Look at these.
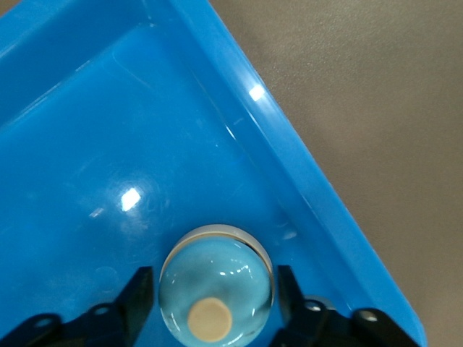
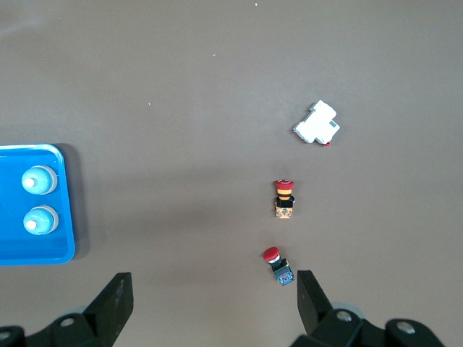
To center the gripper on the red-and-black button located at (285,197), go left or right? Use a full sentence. Aligning the TCP with the red-and-black button located at (285,197) requires a shift to the right.
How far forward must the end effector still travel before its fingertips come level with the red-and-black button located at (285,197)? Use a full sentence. The approach depth from the fingertips to the red-and-black button located at (285,197) is about 41.2 cm.
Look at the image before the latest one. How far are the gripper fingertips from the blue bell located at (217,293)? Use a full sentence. The distance separating the blue bell located at (217,293) from the fingertips is 3.8 cm.
